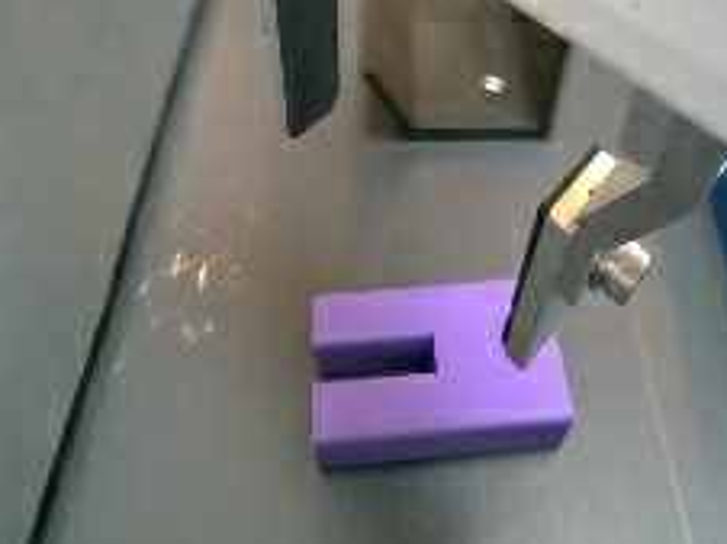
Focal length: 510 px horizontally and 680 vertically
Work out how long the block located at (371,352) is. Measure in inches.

Approximately 3.9 inches

